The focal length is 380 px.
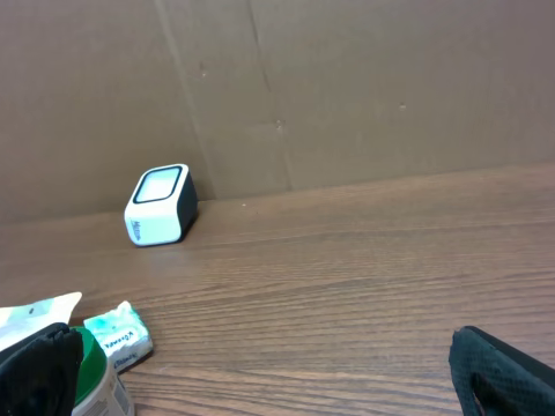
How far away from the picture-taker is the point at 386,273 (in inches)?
15.92

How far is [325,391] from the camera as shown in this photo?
293 mm

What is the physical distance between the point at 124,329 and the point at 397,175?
1.495 ft

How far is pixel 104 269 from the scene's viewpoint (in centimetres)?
55.2

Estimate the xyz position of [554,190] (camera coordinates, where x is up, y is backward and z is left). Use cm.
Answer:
(2.3, -47.6, -35.1)

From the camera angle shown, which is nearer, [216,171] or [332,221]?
[332,221]

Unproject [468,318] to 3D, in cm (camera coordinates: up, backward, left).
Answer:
(-9.5, -32.5, -16.5)

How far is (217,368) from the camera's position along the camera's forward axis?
0.338 meters

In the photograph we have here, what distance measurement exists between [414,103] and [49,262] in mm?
636

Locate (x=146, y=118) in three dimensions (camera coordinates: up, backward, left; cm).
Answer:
(16.1, -66.8, 23.6)

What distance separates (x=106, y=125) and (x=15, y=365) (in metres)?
0.705

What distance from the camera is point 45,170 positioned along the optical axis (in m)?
0.789

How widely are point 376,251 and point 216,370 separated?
22.3 centimetres

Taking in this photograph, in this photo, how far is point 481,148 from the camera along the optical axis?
0.560m

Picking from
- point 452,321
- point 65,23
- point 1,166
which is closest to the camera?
point 452,321

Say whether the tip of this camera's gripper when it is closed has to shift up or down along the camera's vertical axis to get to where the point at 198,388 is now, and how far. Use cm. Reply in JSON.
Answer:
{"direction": "down", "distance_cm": 12.1}

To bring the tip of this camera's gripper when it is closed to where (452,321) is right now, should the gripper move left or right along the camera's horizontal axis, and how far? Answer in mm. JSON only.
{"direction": "right", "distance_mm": 153}

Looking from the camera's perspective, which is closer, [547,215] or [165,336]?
[165,336]

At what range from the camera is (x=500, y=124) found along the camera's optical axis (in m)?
0.539

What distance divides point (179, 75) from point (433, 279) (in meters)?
0.491

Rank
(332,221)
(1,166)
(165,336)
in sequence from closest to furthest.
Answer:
(165,336) → (332,221) → (1,166)

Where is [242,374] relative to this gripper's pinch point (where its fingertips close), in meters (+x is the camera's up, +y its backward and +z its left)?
(-0.110, -0.229, 0.029)

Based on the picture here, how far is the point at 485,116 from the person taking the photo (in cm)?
53.9

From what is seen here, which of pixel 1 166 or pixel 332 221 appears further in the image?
pixel 1 166

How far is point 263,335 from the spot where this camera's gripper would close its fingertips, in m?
0.281

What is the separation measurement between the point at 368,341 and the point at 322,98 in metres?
0.381

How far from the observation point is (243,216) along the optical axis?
611 millimetres
